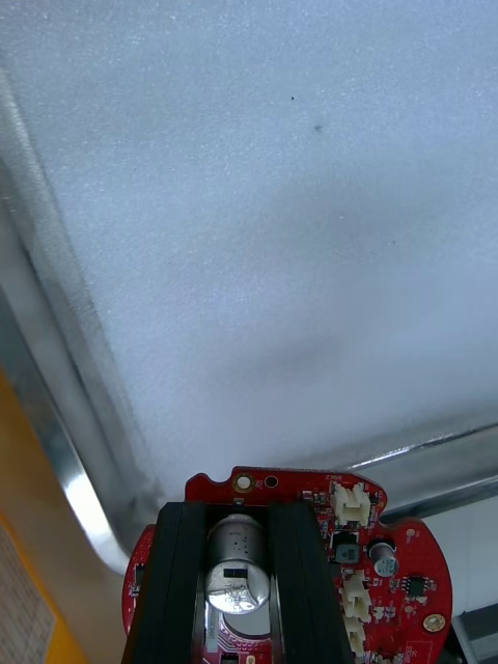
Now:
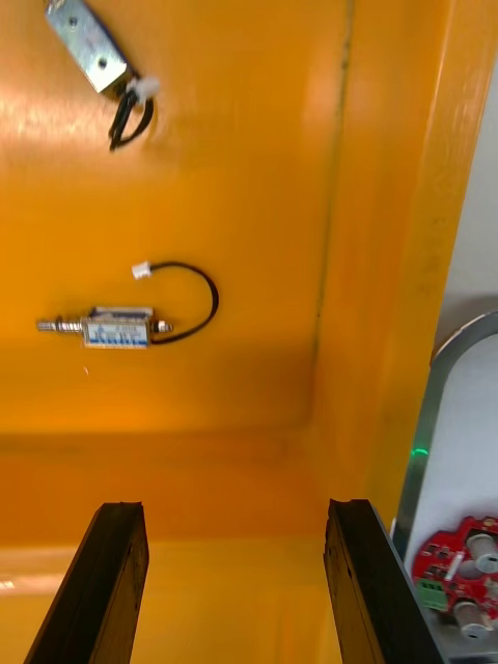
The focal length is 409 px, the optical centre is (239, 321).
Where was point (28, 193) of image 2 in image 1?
out of view
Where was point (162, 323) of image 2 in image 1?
out of view
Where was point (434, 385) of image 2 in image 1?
out of view
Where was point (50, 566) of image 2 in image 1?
out of view
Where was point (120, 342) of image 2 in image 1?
out of view
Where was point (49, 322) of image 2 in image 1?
out of view
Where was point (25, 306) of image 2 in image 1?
out of view
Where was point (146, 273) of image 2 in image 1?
out of view
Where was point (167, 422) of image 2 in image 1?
out of view
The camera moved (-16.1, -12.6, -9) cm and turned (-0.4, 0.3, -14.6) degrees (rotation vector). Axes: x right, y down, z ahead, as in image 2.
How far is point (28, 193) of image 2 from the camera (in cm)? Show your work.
In image 1: out of view, so can't triangulate
Depth by eye ≈ 16.9 cm
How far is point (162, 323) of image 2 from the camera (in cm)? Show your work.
In image 1: out of view, so can't triangulate
Depth by eye ≈ 19.1 cm
